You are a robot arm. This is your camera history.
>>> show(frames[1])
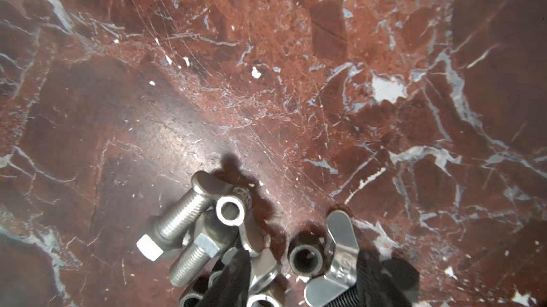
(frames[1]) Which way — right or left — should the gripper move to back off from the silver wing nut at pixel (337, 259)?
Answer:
left
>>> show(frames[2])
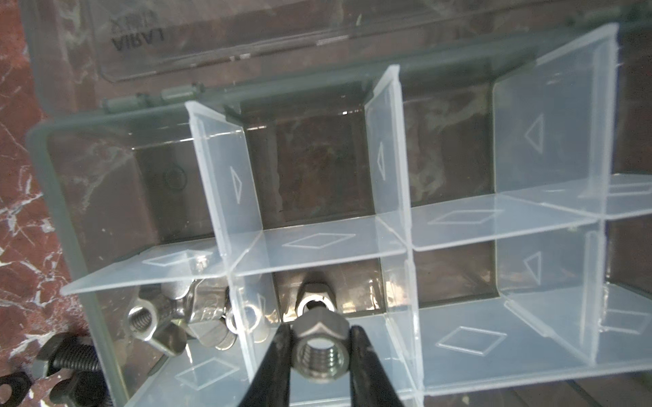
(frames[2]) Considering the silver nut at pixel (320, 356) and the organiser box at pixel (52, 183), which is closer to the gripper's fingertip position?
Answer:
the silver nut
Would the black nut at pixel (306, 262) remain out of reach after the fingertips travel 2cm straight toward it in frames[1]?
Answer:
yes
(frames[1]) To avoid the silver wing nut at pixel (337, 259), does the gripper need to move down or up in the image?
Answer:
up
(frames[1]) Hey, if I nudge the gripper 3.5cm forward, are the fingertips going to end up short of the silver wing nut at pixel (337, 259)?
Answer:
no
